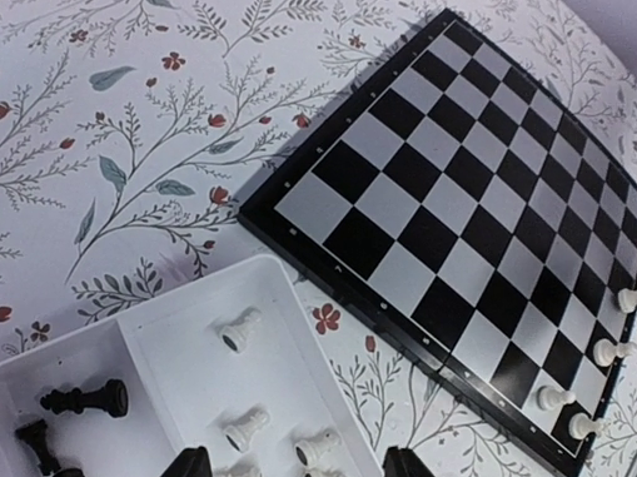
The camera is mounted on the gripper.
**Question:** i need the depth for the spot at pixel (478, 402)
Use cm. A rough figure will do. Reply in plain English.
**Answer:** 22 centimeters.

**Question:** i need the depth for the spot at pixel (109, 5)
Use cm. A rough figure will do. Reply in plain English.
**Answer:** 27 centimeters.

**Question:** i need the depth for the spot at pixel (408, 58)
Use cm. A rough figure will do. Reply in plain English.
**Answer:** 30 centimeters.

